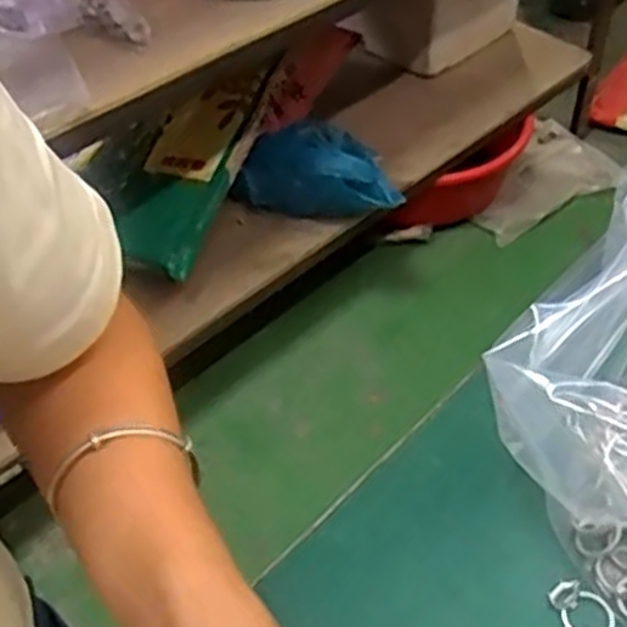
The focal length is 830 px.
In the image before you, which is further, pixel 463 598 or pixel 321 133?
pixel 321 133

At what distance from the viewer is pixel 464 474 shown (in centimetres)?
40.5

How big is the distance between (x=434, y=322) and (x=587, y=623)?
1.13m

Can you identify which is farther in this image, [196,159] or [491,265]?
[491,265]

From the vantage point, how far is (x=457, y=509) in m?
0.39

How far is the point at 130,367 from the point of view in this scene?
36.5 centimetres

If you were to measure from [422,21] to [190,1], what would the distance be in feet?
2.16

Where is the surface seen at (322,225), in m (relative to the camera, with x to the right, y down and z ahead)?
(0.015, -0.140, 1.330)

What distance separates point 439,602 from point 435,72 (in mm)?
1419

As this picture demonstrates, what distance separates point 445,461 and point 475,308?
3.624 feet

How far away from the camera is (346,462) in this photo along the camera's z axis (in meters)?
1.26

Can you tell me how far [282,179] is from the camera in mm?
1292

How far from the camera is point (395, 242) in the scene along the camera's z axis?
5.283 ft

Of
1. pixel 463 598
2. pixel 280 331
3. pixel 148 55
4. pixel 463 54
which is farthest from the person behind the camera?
pixel 463 54

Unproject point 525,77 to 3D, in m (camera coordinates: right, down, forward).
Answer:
(0.418, -0.465, 1.642)

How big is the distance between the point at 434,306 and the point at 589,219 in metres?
0.38

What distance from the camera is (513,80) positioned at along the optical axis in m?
1.64

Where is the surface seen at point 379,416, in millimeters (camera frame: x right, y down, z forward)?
(105, 163, 1322)

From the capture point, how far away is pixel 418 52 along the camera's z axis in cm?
161.5

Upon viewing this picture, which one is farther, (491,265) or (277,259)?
(491,265)

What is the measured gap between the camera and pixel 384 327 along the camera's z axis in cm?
147.9

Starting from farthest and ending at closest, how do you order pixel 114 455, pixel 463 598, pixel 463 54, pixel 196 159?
pixel 463 54, pixel 196 159, pixel 463 598, pixel 114 455

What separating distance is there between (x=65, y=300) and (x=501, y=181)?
4.991 feet
